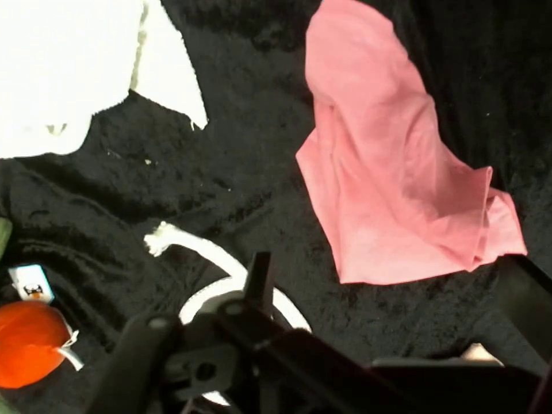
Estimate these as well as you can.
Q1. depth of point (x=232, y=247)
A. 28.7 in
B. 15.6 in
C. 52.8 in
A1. B

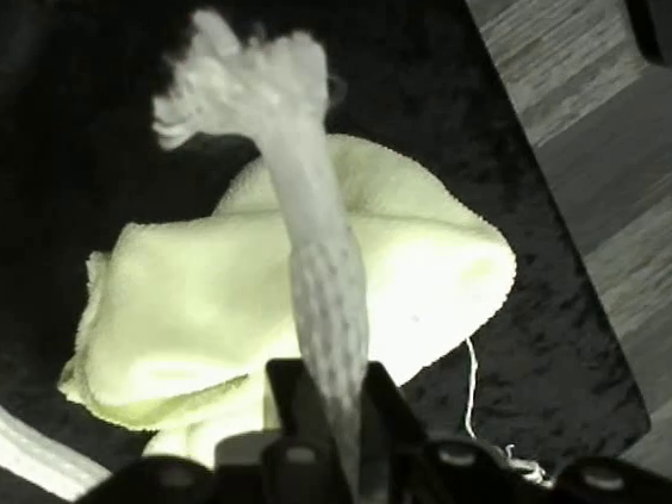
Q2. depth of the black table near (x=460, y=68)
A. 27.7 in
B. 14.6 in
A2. B

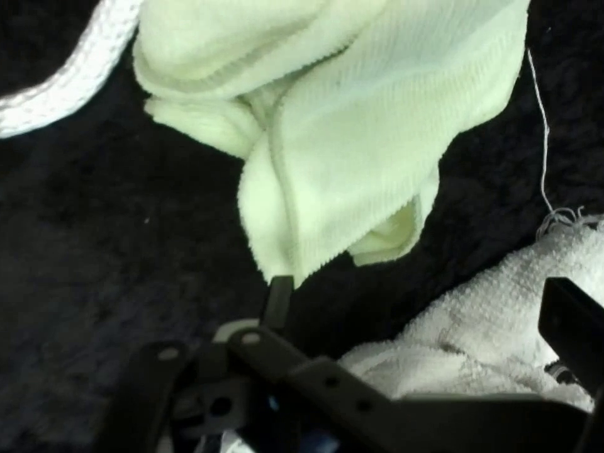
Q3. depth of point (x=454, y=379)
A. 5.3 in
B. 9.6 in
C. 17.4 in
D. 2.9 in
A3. B

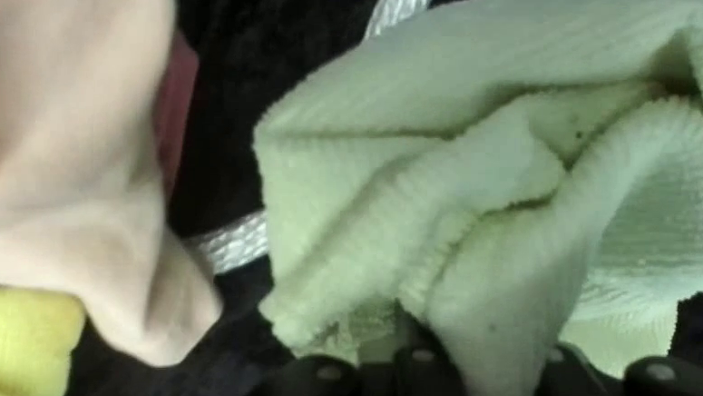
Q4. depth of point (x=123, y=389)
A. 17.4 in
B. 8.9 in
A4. B

